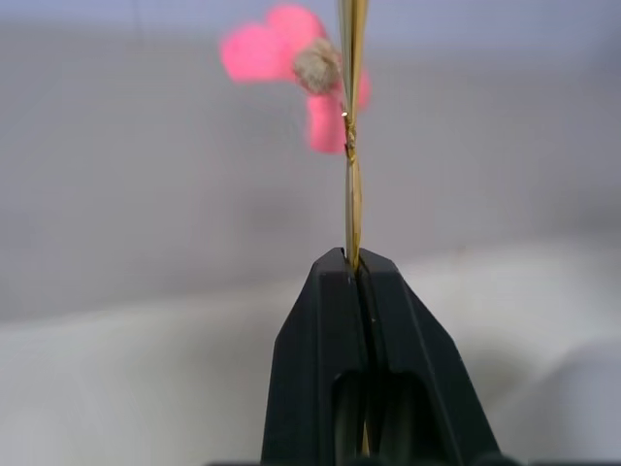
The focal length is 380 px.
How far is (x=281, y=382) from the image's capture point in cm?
6.0

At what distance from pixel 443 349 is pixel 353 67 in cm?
6.7

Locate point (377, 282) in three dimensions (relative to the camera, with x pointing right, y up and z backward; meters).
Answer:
(0.013, -0.009, -0.075)

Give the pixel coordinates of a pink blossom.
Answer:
[281, 52]

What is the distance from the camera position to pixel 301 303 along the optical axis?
7.3 centimetres

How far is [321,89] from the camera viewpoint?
4.09 inches

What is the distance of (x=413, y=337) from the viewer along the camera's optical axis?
0.07 metres

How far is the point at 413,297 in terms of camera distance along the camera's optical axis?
2.89 inches

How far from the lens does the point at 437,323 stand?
0.227 ft

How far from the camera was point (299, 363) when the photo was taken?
0.06 m

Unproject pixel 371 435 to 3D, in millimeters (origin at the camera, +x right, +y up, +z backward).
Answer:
(11, -36, -68)

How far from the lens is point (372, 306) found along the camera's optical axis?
7.1cm
